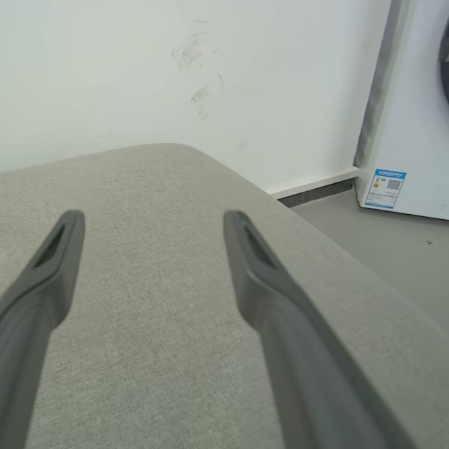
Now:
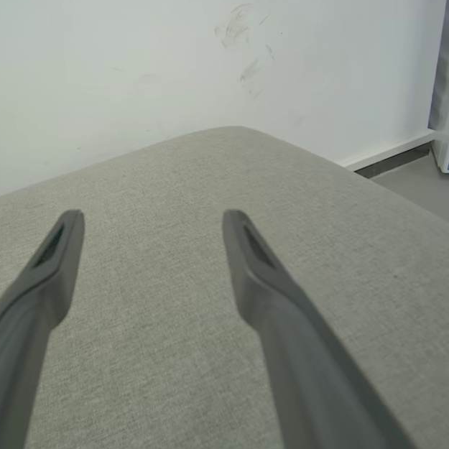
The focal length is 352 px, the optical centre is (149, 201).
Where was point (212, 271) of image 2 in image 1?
[135, 274]
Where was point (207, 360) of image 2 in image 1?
[117, 352]
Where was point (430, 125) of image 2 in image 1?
[355, 163]
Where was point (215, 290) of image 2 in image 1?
[135, 291]
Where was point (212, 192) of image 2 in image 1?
[147, 202]
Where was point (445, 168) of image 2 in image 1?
[363, 203]
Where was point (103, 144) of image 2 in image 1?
[54, 145]
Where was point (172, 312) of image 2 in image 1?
[92, 308]
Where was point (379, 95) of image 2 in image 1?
[314, 131]
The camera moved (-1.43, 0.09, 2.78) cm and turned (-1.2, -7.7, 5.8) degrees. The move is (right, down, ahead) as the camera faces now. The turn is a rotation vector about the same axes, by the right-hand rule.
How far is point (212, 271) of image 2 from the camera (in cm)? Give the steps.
Same point in image 1: (135, 274)
Lens distortion: small
Corrected for the turn = (135, 274) rotated by (1.2, 7.7, -5.8) degrees = (189, 265)
Shift in x = 189 - 212 = -23 px
Pixels from centre = 189 - 149 = 40 px
Depth = (focal length * move right - pixels from centre * move ahead) / shift = (352 * (-1.43) - 40 * 2.78) / (-23) = (-503.36 - 111.2) / (-23) = -614.56 / (-23) = 26.7 cm
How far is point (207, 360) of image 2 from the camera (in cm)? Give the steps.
Same point in image 1: (117, 352)
Lens distortion: small
Corrected for the turn = (117, 352) rotated by (1.2, 7.7, -5.8) degrees = (179, 343)
Shift in x = 179 - 207 = -28 px
Pixels from centre = 179 - 149 = 30 px
Depth = (focal length * move right - pixels from centre * move ahead) / shift = (352 * (-1.43) - 30 * 2.78) / (-28) = (-503.36 - 83.4) / (-28) = -586.76 / (-28) = 21.0 cm
